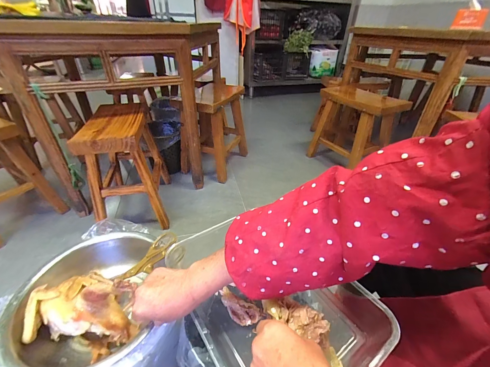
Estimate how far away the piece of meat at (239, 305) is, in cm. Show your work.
Edges: (219, 291), (261, 317)
Physical size ≈ 8.8 cm
Size in the image = sqrt((261 - 219)^2 + (317 - 291)^2) = 49 px
Focal length ≈ 230 px
Depth = focal length * physical size / size in the image = 230 * 8.8 / 49 = 41.3 cm
